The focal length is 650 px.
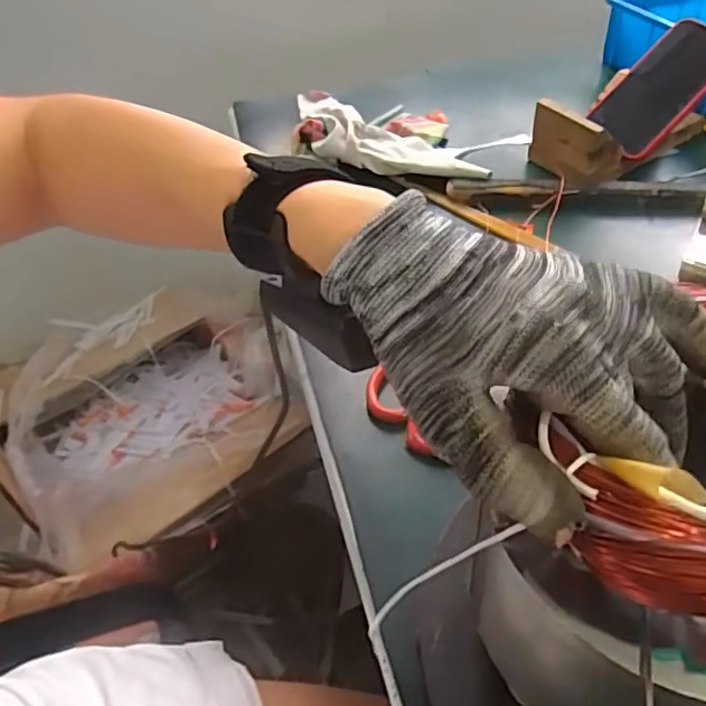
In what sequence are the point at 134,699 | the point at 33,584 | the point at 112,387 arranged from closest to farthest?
the point at 134,699, the point at 33,584, the point at 112,387

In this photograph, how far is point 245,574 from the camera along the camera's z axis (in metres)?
1.105

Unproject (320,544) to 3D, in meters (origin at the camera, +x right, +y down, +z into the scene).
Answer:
(-0.045, 0.293, 1.111)

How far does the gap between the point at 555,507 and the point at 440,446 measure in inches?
1.58

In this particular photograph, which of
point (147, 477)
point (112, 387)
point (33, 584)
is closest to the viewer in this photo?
point (33, 584)

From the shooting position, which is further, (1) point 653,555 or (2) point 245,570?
(2) point 245,570

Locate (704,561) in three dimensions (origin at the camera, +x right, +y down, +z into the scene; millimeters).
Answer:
(98, 56, 184)

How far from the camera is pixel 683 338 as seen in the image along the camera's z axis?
0.774ft

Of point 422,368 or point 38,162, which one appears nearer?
point 422,368

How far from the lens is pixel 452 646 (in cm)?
33.5

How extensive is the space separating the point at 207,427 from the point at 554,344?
88.9 cm

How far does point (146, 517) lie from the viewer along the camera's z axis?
2.724 feet

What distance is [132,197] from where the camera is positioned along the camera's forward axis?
312 mm

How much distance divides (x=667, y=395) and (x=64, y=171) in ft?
0.927

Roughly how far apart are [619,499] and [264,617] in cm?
96.7

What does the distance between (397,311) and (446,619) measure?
18.8cm

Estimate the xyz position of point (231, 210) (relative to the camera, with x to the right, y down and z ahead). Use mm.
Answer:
(-49, -60, 265)

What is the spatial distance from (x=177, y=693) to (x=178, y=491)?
359mm

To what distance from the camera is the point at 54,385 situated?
3.351 ft

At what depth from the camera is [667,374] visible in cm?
22.3

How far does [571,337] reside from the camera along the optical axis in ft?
0.651

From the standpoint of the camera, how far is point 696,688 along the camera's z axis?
0.664 feet

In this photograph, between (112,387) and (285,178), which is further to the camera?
(112,387)
